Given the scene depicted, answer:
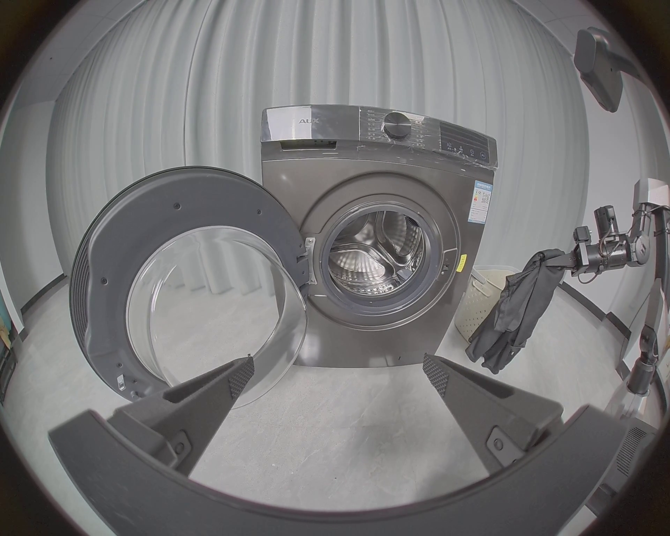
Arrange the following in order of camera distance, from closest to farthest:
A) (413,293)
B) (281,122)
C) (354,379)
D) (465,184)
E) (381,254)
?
(281,122)
(465,184)
(413,293)
(354,379)
(381,254)

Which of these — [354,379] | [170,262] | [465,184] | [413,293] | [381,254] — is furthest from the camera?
[381,254]

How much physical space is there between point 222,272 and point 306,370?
781mm

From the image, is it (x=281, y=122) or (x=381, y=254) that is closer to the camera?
(x=281, y=122)

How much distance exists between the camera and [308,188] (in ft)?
1.28

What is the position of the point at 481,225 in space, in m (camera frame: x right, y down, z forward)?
(0.413, -0.120, 0.417)

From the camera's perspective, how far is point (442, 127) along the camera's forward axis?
318 millimetres

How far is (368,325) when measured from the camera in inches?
22.51

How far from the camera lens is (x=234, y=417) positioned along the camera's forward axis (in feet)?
1.51

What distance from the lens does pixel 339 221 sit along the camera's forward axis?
0.43 metres

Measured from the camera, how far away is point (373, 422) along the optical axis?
0.49 m

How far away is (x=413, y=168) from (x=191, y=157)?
3.466ft

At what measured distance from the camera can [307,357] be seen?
0.65 m

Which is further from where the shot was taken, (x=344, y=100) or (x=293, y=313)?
(x=344, y=100)

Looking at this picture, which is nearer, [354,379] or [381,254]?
[354,379]

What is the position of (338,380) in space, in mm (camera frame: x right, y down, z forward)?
(15, 440, 639)

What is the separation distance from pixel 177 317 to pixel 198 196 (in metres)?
1.06

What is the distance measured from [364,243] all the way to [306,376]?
1.957 ft

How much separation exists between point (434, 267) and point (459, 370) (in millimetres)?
474

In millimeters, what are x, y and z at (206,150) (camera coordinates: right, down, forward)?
(-679, -619, 727)

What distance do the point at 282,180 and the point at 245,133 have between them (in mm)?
664

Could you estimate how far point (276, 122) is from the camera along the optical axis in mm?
318

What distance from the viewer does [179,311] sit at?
888mm
